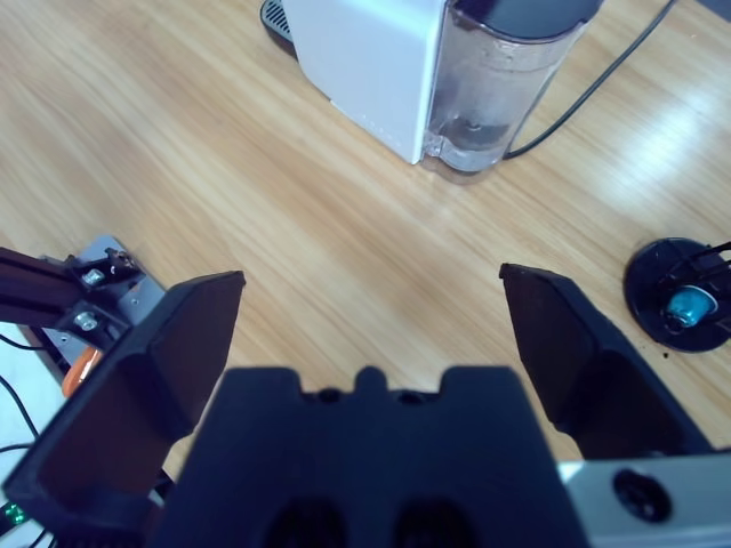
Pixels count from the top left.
Q: Depth estimate for point (237, 19), please. Answer in centimetres.
A: ~41.7 cm
Q: How far back from the lens is point (652, 450)? Answer in centimetres.
A: ~6.1 cm
Q: What is the depth value of point (227, 133)? Answer in centimetres.
A: ~38.1 cm
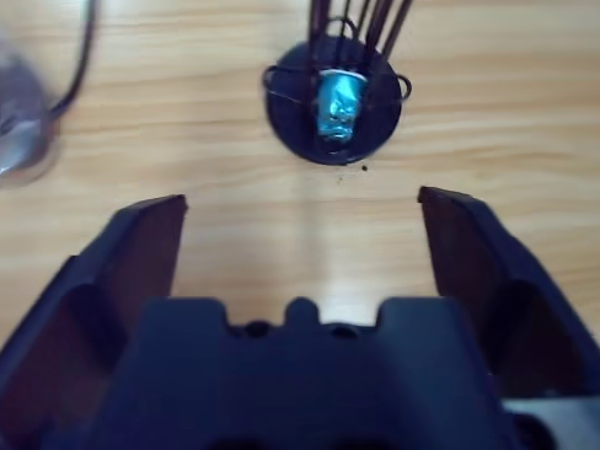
Q: Depth estimate for point (6, 448), please. Answer in centimetres.
A: ~5.2 cm
Q: How far back from the lens is point (276, 28)? Answer in centimetres.
A: ~30.8 cm
Q: What is the depth value of point (353, 171)? Answer in centimetres.
A: ~29.0 cm
